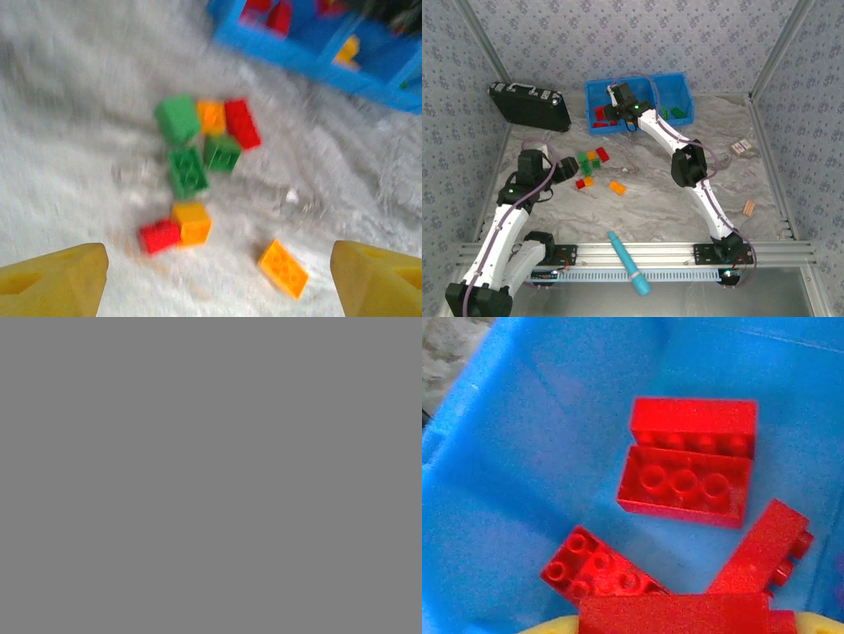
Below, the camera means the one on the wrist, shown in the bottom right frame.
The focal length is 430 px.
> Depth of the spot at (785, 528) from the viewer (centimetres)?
about 18.1 cm
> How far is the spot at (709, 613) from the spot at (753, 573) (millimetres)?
about 105 mm
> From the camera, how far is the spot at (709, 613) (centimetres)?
about 8.0 cm
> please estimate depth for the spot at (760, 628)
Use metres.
about 0.077 m
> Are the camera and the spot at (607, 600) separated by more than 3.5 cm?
yes
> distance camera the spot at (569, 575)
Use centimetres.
about 20.8 cm
